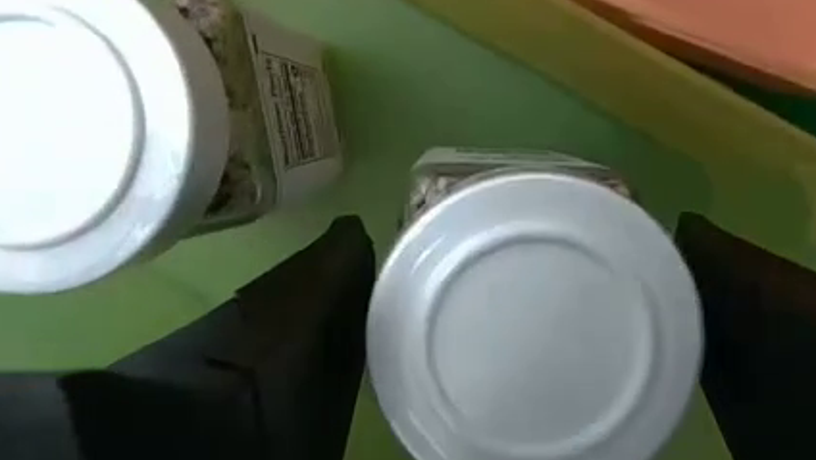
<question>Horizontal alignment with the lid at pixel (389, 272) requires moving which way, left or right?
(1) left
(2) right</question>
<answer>(1) left</answer>
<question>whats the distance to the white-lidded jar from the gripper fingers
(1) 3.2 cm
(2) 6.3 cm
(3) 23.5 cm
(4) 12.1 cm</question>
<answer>(1) 3.2 cm</answer>
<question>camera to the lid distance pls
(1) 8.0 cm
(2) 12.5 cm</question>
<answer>(1) 8.0 cm</answer>
